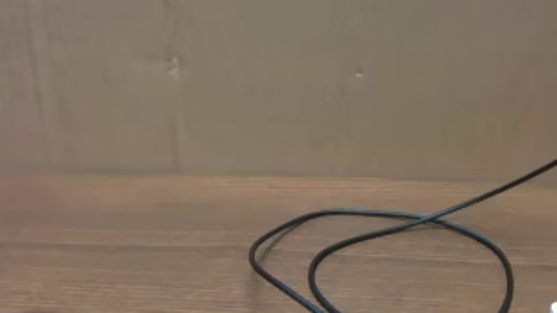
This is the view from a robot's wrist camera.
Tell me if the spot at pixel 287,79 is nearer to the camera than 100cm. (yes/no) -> yes
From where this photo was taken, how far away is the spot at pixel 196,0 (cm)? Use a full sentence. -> Looking through the camera, the spot at pixel 196,0 is about 58.9cm away.
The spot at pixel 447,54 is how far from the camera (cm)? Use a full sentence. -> The depth of the spot at pixel 447,54 is 57.7cm.
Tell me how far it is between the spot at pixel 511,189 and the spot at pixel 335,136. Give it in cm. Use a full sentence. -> Measured in 3D, the distance from the spot at pixel 511,189 to the spot at pixel 335,136 is 19.5cm.
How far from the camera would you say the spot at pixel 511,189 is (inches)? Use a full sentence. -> The camera sees the spot at pixel 511,189 at a depth of 23.4in.
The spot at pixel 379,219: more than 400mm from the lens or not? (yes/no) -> yes
